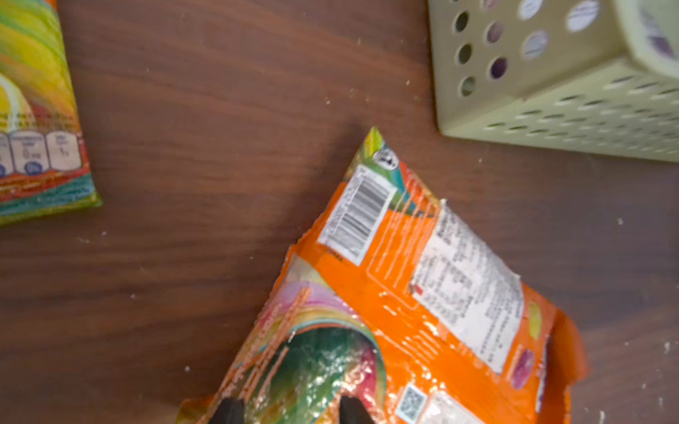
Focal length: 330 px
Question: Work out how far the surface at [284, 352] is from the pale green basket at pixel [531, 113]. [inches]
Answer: 5.5 inches.

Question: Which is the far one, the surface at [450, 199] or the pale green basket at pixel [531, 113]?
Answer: The surface at [450, 199].

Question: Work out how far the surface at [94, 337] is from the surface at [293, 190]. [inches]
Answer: 3.6 inches.

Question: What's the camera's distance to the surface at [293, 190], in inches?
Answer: 5.7 inches.

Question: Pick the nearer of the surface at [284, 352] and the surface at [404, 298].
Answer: The surface at [284, 352].

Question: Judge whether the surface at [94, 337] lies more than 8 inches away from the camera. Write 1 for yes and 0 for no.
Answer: 0

